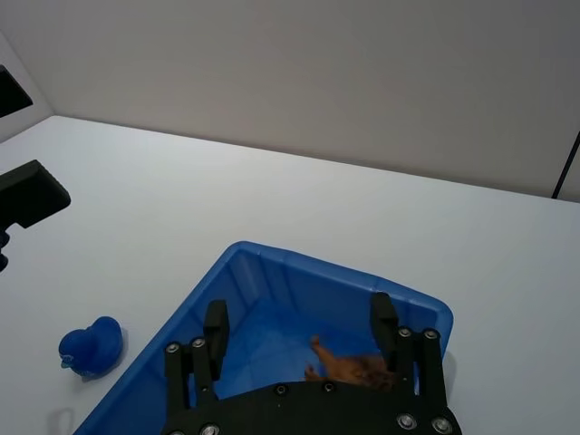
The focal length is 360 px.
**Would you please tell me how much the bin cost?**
I'm sorry, but the photo doesn't show what the bin cost, so I can't tell.

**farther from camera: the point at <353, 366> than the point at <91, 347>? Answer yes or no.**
No.

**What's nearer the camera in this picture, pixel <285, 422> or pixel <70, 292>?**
Pixel <285, 422> is nearer.

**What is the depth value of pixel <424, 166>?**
It's 17.2 in away.

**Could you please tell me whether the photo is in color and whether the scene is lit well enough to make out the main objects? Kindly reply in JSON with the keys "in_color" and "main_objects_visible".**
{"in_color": true, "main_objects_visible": true}

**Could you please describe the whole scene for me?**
A black gripper is held over a blue bin on a white surface, and a brown object lies inside the bin. A small, rounded blue object sits outside the bin to the left, and there is a plain, pale wall behind. Other black parts poke in at the left edge of the view.

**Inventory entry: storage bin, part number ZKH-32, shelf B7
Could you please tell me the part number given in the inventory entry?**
The part number given in the entry is ZKH-32.

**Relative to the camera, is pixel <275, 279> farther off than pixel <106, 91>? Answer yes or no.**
No.

